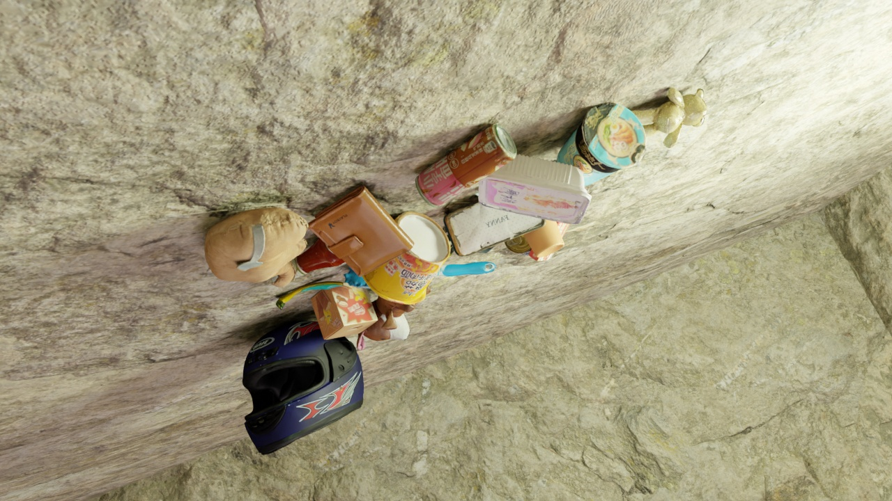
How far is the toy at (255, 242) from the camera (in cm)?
90.9
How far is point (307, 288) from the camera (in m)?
1.229
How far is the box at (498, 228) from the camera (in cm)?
114.8
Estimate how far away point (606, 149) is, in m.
0.961
